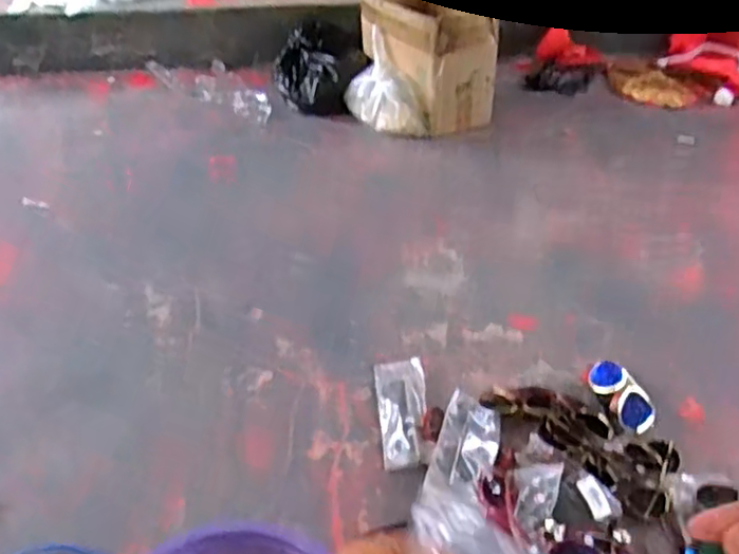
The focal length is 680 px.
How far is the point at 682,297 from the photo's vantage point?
3.987 feet

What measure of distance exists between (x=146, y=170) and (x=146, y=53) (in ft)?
1.797

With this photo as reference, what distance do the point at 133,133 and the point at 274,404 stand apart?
96.6 cm

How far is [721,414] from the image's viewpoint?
101.4 centimetres

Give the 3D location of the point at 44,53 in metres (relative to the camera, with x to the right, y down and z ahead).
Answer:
(-0.926, -0.638, 1.943)

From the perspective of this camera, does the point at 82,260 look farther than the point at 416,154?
No

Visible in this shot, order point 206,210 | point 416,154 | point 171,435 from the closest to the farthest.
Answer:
point 171,435 < point 206,210 < point 416,154

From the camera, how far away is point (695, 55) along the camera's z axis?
1.902 meters

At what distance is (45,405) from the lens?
1.029 metres

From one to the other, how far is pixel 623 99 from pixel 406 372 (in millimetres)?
1164

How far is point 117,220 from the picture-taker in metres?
1.414

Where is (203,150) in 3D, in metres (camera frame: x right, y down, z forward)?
(-0.393, -0.299, 1.613)

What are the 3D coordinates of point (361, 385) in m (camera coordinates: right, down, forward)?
(-0.013, 0.169, 1.065)

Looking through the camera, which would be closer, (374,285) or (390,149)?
(374,285)

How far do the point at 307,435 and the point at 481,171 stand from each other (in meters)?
0.810

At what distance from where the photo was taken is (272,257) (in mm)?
1323

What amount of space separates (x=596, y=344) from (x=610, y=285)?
17.6 cm

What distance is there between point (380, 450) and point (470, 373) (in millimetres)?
204

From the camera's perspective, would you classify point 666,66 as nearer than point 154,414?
No

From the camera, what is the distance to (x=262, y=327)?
1.169 meters

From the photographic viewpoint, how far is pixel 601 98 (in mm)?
1817

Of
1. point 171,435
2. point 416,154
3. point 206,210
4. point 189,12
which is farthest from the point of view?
point 189,12

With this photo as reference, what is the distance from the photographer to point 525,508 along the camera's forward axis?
87.9cm
